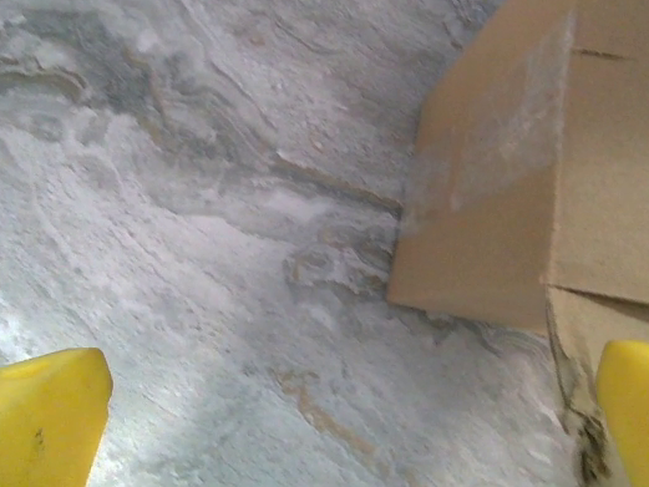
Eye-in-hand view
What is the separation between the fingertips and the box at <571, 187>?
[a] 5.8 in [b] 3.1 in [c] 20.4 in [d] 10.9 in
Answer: [b] 3.1 in
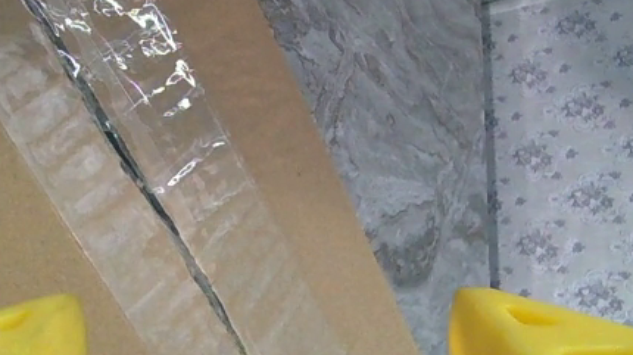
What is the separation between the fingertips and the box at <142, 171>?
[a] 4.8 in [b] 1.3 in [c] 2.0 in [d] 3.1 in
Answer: [c] 2.0 in
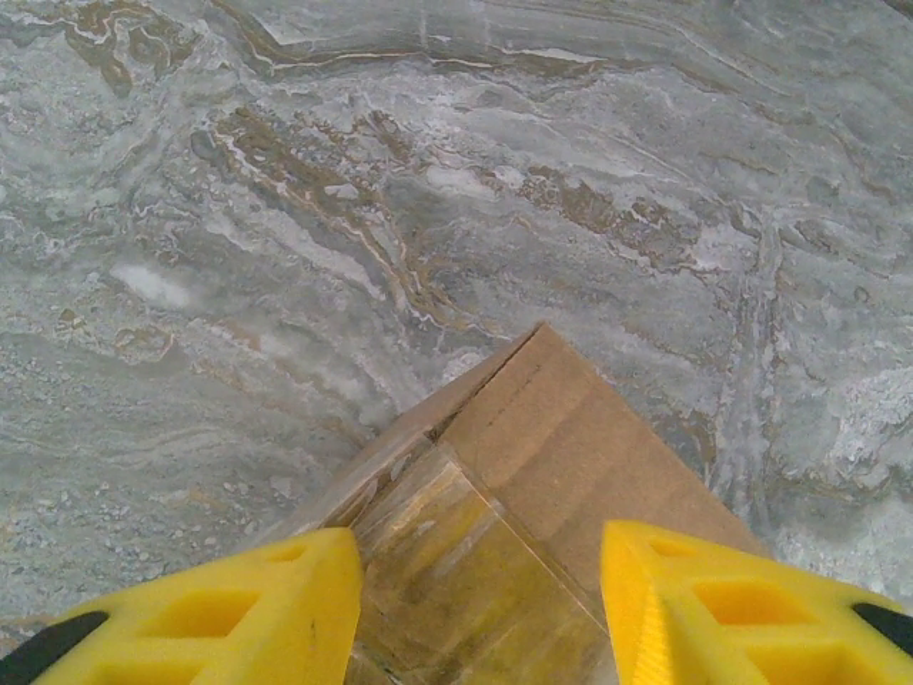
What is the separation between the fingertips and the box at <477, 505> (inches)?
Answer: 0.3 in
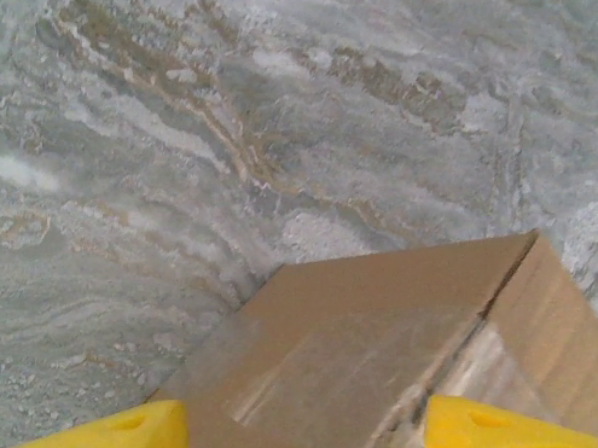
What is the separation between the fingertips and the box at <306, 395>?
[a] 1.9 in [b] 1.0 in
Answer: [a] 1.9 in
